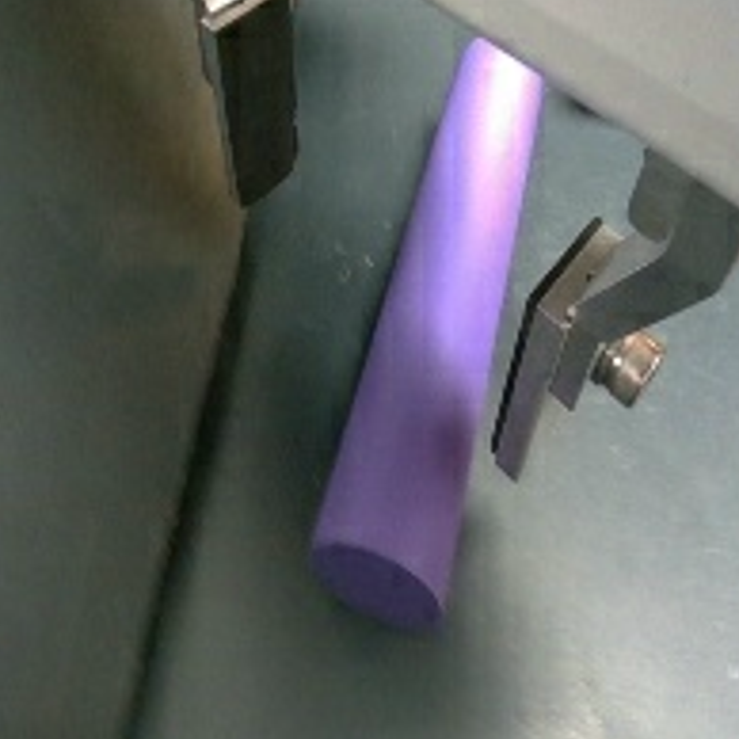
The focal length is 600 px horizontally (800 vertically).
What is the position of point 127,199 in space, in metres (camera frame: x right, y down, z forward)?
(-0.065, -0.034, 0.158)

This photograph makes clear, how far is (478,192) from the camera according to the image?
171mm

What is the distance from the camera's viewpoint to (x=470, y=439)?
0.473ft

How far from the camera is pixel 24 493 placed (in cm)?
12.0

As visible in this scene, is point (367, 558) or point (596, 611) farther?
point (596, 611)

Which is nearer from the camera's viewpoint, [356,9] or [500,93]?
[500,93]

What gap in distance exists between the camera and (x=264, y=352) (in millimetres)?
182

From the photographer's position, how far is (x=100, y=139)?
0.513 feet

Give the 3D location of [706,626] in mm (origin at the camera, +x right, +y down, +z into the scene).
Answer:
(87, 50, 153)

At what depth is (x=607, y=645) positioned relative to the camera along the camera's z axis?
0.489 ft

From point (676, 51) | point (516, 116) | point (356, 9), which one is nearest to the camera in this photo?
point (676, 51)

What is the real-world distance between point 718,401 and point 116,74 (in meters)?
0.192

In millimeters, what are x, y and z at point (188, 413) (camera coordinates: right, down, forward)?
(-48, 9, 156)

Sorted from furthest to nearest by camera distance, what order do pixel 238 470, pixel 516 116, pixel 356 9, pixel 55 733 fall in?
1. pixel 356 9
2. pixel 516 116
3. pixel 238 470
4. pixel 55 733

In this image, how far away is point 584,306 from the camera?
0.113 metres

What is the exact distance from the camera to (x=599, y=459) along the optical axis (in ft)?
0.569

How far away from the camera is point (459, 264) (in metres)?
0.158

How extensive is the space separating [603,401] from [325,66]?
149 mm

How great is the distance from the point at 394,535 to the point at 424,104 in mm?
157

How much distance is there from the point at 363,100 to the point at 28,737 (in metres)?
0.196

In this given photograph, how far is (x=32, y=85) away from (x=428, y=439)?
0.116m

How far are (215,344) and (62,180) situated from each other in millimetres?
50
